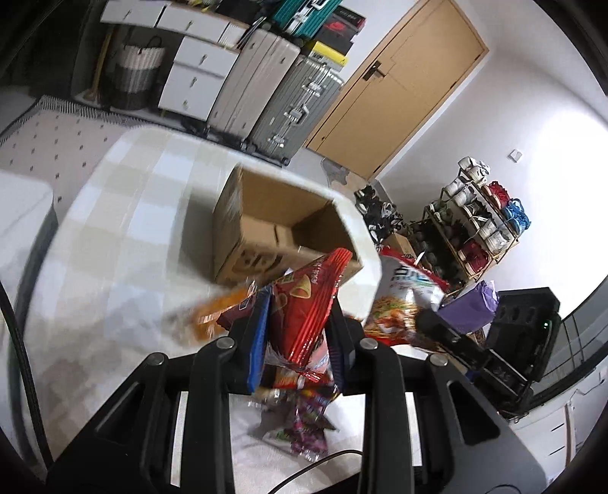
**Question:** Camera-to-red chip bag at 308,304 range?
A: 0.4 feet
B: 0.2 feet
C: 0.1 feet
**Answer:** A

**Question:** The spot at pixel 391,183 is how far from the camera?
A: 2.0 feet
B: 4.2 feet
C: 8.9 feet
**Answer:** C

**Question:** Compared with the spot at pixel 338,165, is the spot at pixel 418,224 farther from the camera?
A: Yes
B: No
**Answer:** B

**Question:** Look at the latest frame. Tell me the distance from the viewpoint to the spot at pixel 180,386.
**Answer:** 0.2 feet

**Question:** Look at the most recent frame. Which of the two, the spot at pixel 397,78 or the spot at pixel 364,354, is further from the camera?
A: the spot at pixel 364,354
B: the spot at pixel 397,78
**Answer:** B

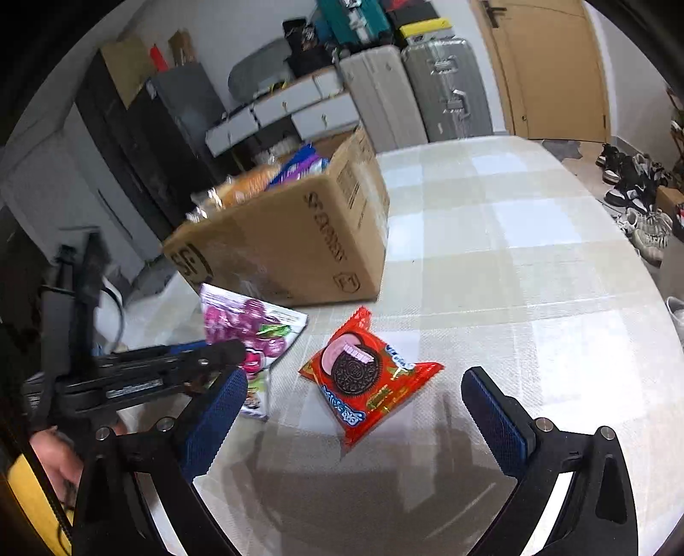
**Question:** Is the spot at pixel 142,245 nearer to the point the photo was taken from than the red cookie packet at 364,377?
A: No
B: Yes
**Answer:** A

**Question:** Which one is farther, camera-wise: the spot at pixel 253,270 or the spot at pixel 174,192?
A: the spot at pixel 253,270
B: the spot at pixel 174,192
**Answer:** B

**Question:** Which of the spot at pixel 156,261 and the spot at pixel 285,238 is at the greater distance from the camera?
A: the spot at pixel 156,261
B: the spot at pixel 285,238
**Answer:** A

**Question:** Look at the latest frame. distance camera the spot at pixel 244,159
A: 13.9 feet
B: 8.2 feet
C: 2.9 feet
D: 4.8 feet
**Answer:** D

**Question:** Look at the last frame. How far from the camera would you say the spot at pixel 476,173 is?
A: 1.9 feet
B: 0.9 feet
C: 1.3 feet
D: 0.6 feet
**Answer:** B

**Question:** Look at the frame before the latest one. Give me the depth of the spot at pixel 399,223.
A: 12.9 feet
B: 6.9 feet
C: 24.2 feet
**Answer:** B

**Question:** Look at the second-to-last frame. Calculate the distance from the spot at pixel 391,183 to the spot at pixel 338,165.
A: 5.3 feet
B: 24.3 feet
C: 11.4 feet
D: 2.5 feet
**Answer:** D

